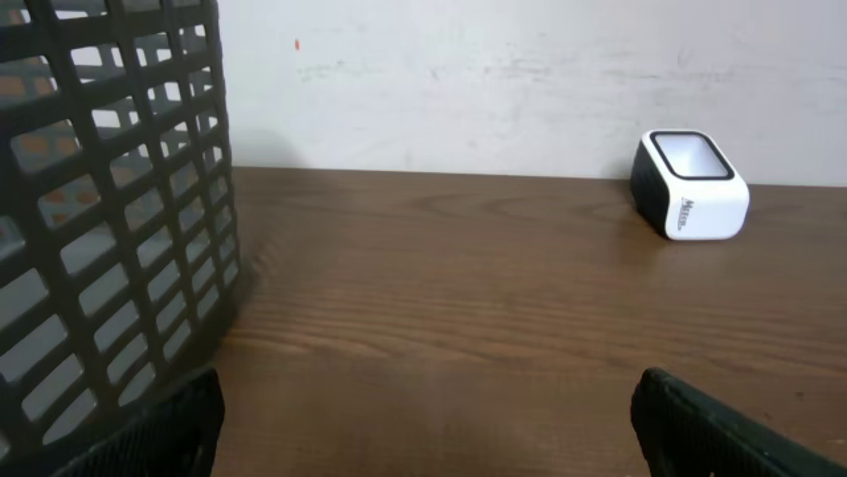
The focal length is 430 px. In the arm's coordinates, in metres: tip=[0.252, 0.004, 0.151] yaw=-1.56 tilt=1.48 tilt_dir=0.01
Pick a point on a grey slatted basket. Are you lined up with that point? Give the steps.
Grey slatted basket: pixel (119, 239)
Spot straight below the gripper: below the image
Error right in the image ≈ -0.143 m
Error up in the image ≈ 0.106 m
Image right, in the arm's axes = (cos(yaw), sin(yaw)) = (cos(-1.56), sin(-1.56)) = (0.011, -1.000)
Image up, in the arm's axes = (-sin(yaw), cos(yaw)) = (1.000, 0.011)
Move = error right · image right + error up · image up = -0.143 · (0.011, -1.000) + 0.106 · (1.000, 0.011) = (0.104, 0.144) m
Target = tip + move = (0.252, 0.004) + (0.104, 0.144) = (0.356, 0.148) m
Length of the move = √(0.104² + 0.144²) = 0.178 m
Lined up (within 0.02 m)? 0.178 ≥ 0.02, so no
